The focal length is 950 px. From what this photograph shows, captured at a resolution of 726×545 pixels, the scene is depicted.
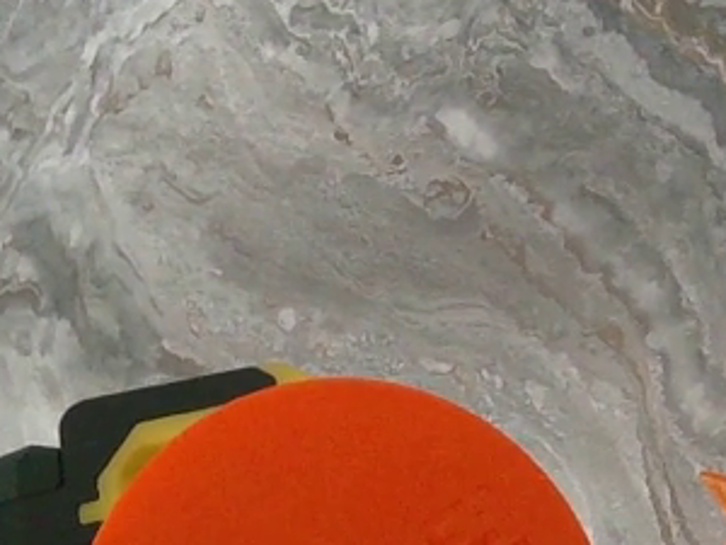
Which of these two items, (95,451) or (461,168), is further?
(461,168)

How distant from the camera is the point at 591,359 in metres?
0.321

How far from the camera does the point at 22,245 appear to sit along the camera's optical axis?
564 mm

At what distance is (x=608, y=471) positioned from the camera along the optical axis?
0.312 metres

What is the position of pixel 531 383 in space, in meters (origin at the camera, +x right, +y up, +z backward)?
(0.059, -0.039, -0.335)

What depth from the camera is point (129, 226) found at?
0.497m

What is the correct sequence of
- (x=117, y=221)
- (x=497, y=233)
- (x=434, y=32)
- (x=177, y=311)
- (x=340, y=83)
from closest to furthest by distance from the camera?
1. (x=497, y=233)
2. (x=434, y=32)
3. (x=340, y=83)
4. (x=177, y=311)
5. (x=117, y=221)

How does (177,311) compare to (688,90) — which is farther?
(177,311)

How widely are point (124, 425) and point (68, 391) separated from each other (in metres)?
0.375

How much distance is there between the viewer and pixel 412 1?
393 mm

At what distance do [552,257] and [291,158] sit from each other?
0.141 meters

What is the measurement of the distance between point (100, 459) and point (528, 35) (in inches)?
9.93

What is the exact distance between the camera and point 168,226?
0.476 meters

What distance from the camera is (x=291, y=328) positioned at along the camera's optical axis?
412 mm

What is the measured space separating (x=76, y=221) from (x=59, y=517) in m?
0.394

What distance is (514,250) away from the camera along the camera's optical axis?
0.346 meters

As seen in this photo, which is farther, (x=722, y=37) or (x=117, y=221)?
(x=117, y=221)

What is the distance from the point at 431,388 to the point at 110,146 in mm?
255

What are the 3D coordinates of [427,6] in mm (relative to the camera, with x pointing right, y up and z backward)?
(26, 108, -388)

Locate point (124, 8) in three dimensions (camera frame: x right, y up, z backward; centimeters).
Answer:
(-13.4, 14.7, -52.7)

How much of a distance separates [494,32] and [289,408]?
0.303 m

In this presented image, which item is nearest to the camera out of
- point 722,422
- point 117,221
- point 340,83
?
point 722,422

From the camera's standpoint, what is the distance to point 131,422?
6.35 inches
